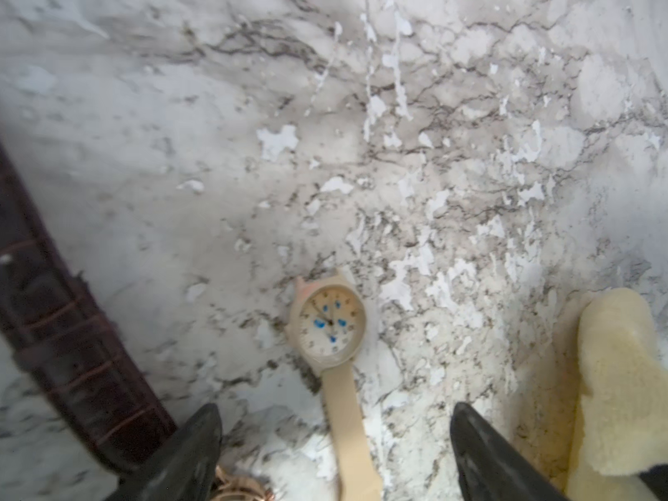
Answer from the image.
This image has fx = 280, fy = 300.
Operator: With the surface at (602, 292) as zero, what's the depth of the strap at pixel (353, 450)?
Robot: My estimate is -9.6 cm.
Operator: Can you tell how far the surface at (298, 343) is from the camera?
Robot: 10.4 cm from the camera.
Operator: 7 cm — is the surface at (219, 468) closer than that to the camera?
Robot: No
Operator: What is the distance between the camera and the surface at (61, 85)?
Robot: Roughly 7.9 cm from the viewpoint.
